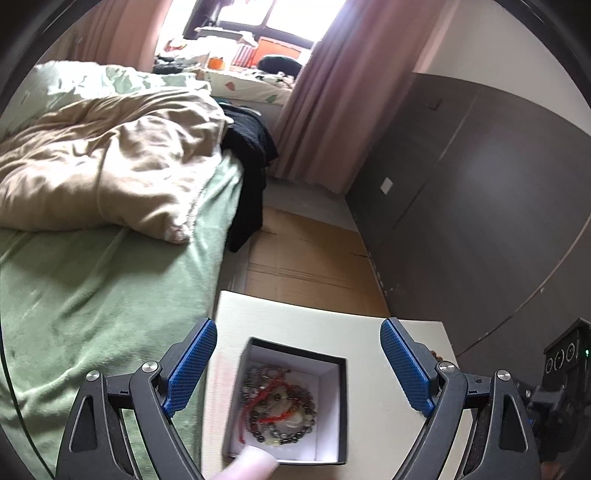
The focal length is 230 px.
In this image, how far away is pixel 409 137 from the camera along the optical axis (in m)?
1.08

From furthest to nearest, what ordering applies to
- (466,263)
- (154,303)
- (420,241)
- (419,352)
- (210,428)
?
1. (420,241)
2. (466,263)
3. (154,303)
4. (210,428)
5. (419,352)

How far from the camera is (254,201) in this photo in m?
0.87

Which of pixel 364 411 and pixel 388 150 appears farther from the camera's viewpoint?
pixel 388 150

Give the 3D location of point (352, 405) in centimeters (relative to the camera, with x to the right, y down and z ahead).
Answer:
(6.9, 18.6, 23.4)

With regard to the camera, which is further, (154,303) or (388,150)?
(388,150)

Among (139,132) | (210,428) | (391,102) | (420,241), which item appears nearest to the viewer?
(210,428)

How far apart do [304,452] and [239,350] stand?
139 mm

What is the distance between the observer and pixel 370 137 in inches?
51.83

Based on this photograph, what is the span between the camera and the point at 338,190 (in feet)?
5.30

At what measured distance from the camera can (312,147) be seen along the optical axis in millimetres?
1387

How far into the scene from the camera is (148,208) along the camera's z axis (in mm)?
267

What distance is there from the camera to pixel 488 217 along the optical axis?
0.60 metres

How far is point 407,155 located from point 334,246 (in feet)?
2.24

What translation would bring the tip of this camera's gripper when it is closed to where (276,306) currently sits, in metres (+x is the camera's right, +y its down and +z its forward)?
(-0.028, 0.032, 0.173)

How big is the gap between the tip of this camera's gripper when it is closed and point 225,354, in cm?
14.7

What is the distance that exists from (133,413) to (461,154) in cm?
121.6

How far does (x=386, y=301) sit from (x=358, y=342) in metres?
0.84

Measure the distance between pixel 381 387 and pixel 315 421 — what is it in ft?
0.38

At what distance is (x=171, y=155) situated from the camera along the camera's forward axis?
375mm

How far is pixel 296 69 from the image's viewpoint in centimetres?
115.8

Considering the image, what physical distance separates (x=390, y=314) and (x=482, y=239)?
568 mm

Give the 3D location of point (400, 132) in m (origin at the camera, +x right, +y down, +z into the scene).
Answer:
(0.641, -0.770, 1.154)

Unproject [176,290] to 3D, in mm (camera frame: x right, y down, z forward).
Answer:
(-154, 43, 260)

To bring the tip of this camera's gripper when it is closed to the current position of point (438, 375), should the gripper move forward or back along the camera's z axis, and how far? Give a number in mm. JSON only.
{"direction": "back", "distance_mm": 67}

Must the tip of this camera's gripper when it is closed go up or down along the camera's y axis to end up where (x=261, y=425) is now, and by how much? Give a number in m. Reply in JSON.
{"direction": "down", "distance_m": 0.135}
